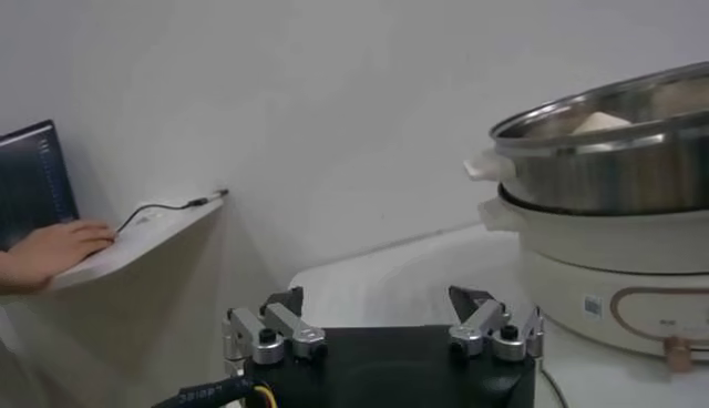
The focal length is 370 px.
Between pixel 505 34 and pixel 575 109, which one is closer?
pixel 575 109

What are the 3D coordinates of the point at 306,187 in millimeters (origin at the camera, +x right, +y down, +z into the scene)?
(-102, -47, 775)

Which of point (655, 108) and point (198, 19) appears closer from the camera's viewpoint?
point (655, 108)

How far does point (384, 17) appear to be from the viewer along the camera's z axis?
0.675 metres

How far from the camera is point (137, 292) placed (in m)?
0.864

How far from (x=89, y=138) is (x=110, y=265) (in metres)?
0.444

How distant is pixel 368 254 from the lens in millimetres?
800

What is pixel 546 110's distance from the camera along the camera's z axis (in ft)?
1.617

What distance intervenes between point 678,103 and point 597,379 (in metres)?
0.366

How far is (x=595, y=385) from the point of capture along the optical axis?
314 mm

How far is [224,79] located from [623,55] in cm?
74.8

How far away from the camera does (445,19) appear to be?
66.9 centimetres

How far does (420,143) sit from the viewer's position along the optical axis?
29.02 inches

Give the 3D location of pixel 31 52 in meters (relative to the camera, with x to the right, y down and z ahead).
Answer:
(-0.645, -0.313, 0.724)

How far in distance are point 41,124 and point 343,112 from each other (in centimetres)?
62.5

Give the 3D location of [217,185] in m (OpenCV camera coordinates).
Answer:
(-0.294, -0.052, 0.782)

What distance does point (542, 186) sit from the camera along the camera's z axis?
347 millimetres

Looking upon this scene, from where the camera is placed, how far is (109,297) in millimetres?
873

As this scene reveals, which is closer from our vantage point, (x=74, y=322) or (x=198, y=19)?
(x=198, y=19)

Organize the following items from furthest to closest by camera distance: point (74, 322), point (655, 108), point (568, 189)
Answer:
point (74, 322) → point (655, 108) → point (568, 189)

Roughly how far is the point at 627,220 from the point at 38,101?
1.015m

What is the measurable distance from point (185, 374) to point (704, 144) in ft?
3.474

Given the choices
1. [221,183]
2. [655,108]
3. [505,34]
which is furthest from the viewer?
[221,183]
